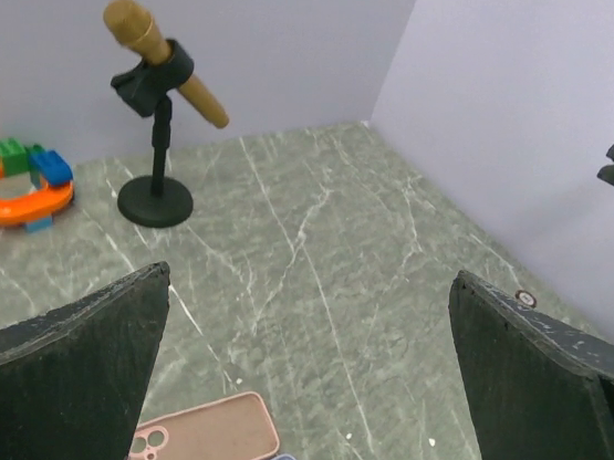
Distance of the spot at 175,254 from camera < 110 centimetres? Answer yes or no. Yes
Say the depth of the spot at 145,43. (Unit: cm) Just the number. 53.5
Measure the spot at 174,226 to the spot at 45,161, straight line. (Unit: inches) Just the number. 7.5
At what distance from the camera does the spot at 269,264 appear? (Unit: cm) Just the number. 71.6
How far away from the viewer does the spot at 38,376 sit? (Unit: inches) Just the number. 3.3
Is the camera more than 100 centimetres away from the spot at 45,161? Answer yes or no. No
